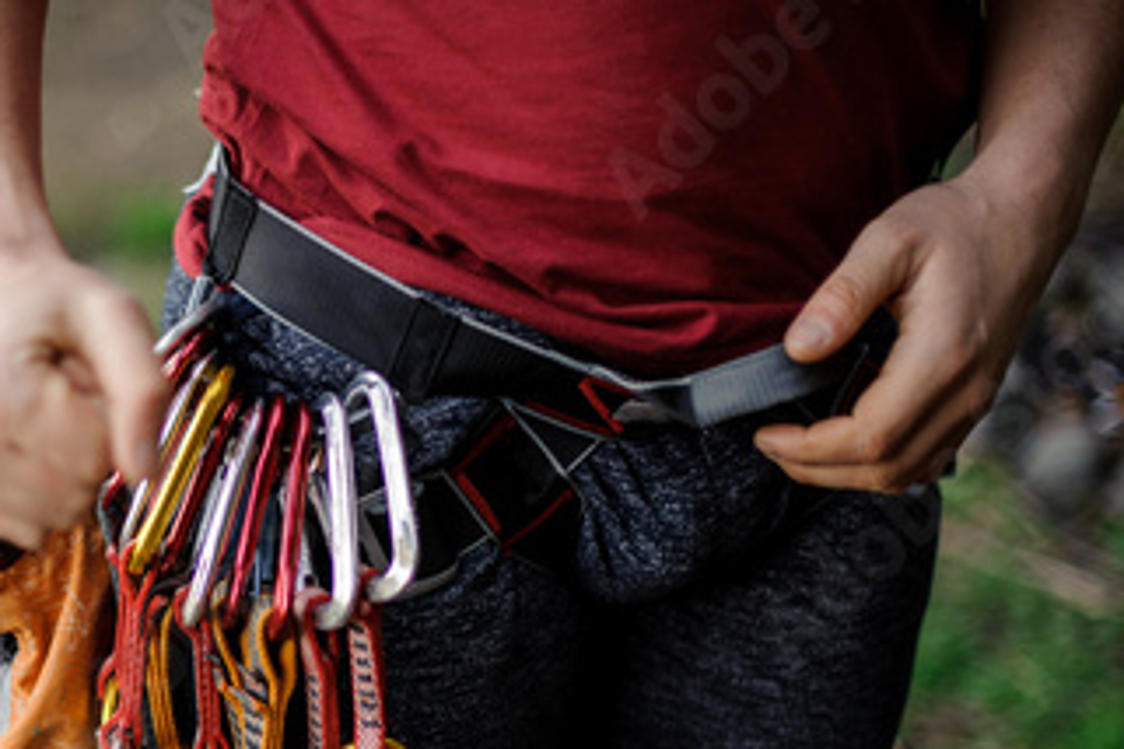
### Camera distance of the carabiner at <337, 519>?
About 74 cm

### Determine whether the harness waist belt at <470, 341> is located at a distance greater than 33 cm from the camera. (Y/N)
Y

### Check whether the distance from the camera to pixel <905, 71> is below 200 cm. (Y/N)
Y

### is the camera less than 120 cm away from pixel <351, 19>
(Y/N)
Y

